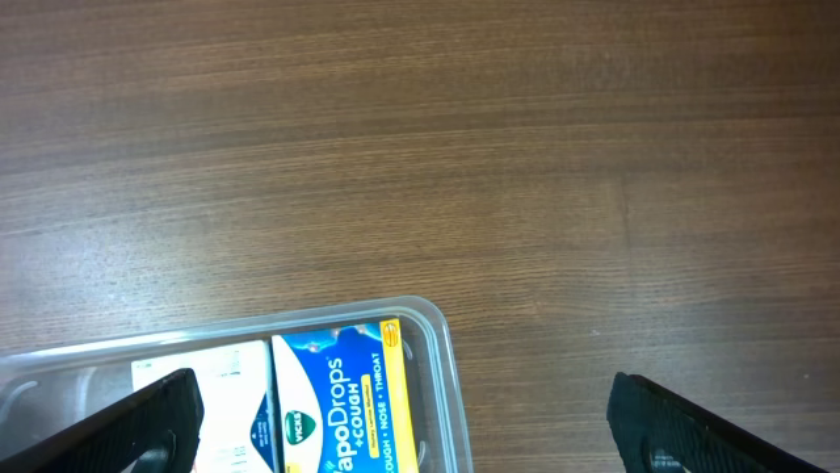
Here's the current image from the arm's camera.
**Question:** Estimate the camera's range to the container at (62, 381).
(A) 132 millimetres
(B) 292 millimetres
(C) 89 millimetres
(D) 196 millimetres
**Answer:** (B)

**Question:** Which way should the end effector shift to line up with the container, left or right?
(A) right
(B) left
**Answer:** (B)

